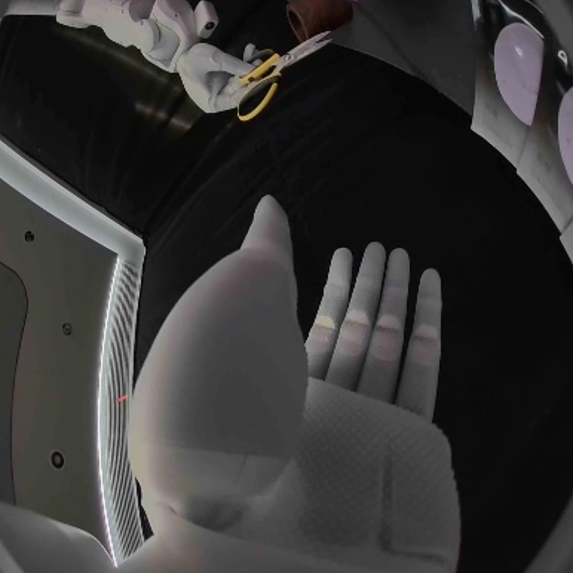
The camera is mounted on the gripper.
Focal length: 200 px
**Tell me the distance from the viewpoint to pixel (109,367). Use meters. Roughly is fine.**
From the lens, pixel (109,367) is about 0.97 m away.

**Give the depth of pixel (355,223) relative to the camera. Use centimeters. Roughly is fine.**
The camera is separated from pixel (355,223) by 57 cm.

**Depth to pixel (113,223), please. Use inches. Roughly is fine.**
Looking through the camera, pixel (113,223) is about 49 in away.

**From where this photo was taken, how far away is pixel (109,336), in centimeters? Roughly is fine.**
Pixel (109,336) sits 103 cm from the camera.

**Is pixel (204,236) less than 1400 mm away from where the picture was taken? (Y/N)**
Y

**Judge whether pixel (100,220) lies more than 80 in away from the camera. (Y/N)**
N

